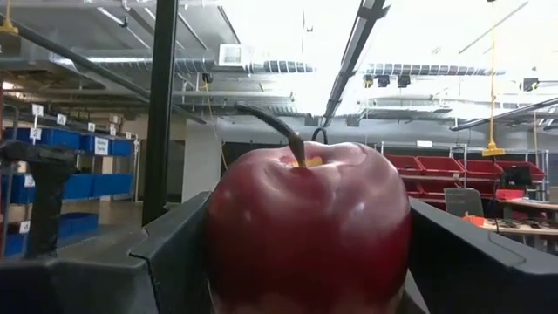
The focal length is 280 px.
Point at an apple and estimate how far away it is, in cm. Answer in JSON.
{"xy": [309, 226], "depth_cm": 7.1}
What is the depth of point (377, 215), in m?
0.076
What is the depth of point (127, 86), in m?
4.296
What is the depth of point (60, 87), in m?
4.757
